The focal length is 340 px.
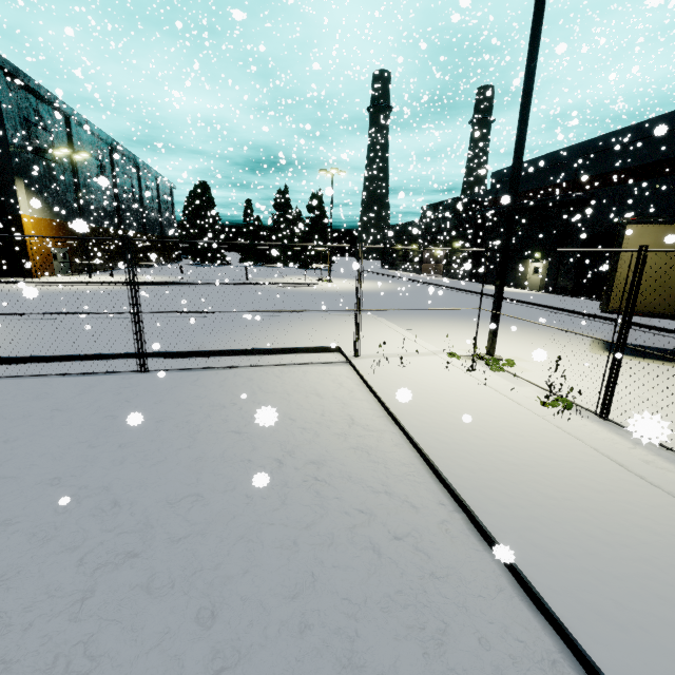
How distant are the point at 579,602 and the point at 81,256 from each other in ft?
149

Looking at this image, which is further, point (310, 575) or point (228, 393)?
point (228, 393)

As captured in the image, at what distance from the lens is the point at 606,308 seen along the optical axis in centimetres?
1055

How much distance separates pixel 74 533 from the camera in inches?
135

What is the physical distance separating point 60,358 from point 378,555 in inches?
366

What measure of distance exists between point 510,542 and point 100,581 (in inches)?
149

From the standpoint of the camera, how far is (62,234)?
32.5m

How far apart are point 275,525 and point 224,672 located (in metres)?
1.31

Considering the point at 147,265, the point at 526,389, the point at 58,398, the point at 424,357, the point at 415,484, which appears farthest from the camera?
the point at 147,265

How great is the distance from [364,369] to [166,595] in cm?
580

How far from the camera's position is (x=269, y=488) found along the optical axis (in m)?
4.16

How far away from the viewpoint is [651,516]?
367cm

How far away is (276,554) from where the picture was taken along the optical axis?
3277 millimetres

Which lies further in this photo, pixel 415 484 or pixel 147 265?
pixel 147 265

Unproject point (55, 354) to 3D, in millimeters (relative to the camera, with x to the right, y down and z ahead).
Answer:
(-7171, 442, 8578)

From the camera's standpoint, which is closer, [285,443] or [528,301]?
[285,443]

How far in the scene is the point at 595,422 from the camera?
609cm

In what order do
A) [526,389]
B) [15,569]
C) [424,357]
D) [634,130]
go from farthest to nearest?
1. [634,130]
2. [424,357]
3. [526,389]
4. [15,569]

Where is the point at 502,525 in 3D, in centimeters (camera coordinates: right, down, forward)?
(171, 194, 349)

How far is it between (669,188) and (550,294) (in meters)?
8.70

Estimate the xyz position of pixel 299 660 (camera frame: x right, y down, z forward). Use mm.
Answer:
(-276, 2320, 2422)

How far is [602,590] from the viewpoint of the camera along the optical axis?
284 cm

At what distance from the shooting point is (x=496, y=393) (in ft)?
22.5
